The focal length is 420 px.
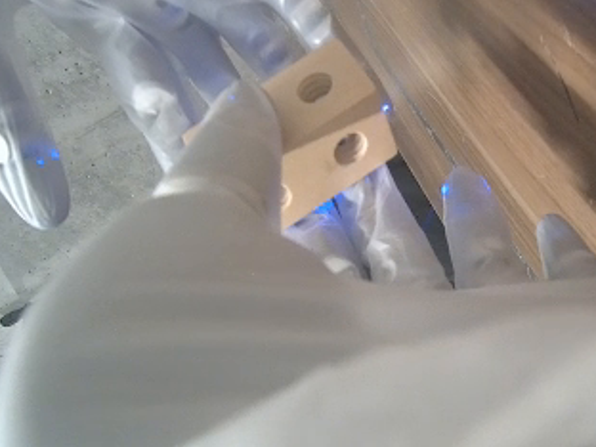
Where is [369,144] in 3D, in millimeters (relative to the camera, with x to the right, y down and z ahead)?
(25, -24, 142)

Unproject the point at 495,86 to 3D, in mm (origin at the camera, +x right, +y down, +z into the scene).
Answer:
(117, -75, 235)

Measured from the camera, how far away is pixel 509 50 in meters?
0.199

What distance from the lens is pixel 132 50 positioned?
0.644ft

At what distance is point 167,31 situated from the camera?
7.96 inches

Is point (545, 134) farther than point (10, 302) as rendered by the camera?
No

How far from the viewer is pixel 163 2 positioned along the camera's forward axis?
19.7 centimetres

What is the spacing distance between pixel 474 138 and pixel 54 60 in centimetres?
63.7

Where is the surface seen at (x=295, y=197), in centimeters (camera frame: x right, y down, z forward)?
(0.1, -0.8, 14.8)

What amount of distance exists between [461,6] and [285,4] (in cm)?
10.8

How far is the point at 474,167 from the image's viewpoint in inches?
13.44

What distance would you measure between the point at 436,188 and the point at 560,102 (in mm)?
401

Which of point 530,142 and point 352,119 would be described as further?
point 530,142

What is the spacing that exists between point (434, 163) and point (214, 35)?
0.349 m

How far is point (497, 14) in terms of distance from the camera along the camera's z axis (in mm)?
198

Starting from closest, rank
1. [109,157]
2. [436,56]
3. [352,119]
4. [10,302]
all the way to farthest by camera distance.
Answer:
[352,119] → [436,56] → [109,157] → [10,302]

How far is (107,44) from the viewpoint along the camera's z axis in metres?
0.197

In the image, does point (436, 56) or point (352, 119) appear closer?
point (352, 119)

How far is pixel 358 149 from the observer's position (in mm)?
145

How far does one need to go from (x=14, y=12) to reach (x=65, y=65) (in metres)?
0.607

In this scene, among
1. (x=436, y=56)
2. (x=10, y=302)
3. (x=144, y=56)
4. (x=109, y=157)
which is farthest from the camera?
(x=10, y=302)

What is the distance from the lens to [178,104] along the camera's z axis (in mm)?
195

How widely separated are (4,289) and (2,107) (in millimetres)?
943
